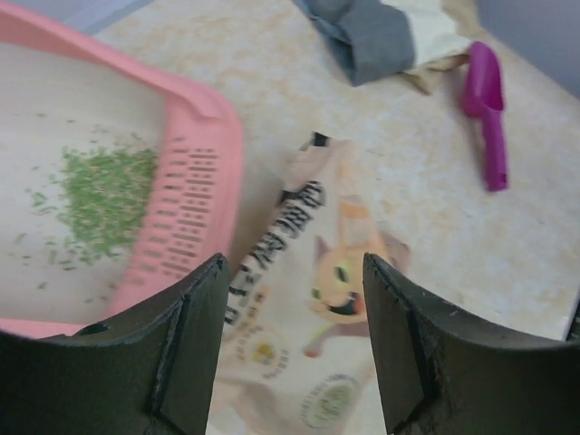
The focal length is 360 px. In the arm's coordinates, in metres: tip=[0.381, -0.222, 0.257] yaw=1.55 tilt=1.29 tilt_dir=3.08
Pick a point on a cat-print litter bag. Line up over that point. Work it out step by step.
Cat-print litter bag: at (296, 364)
Spot straight below the gripper: (270, 311)
Error right in the image ≈ 0.022 m
Error up in the image ≈ -0.037 m
Image right, in the arm's axes = (cos(yaw), sin(yaw)) = (cos(1.55), sin(1.55)) = (0.021, 1.000)
Image up, in the arm's axes = (-sin(yaw), cos(yaw)) = (-1.000, 0.021)
Move = error right * image right + error up * image up = 0.022 * (0.021, 1.000) + (-0.037) * (-1.000, 0.021) = (0.037, 0.021) m
Goal = tip + move = (0.381, -0.222) + (0.037, 0.021) = (0.418, -0.201) m
Distance to move = sqrt(0.037^2 + 0.021^2) = 0.043 m
Lined up already (within 0.02 m)? 0.043 >= 0.02, so no
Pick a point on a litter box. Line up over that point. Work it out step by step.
Litter box: at (73, 94)
Spot straight below the gripper: (270, 311)
Error right in the image ≈ -0.210 m
Error up in the image ≈ 0.220 m
Image right, in the arm's axes = (cos(yaw), sin(yaw)) = (cos(1.55), sin(1.55)) = (0.021, 1.000)
Image up, in the arm's axes = (-sin(yaw), cos(yaw)) = (-1.000, 0.021)
Move = error right * image right + error up * image up = -0.210 * (0.021, 1.000) + 0.220 * (-1.000, 0.021) = (-0.224, -0.205) m
Goal = tip + move = (0.381, -0.222) + (-0.224, -0.205) = (0.157, -0.427) m
Distance to move = sqrt((-0.224)^2 + (-0.205)^2) = 0.304 m
Lined up already (within 0.02 m)? 0.304 >= 0.02, so no
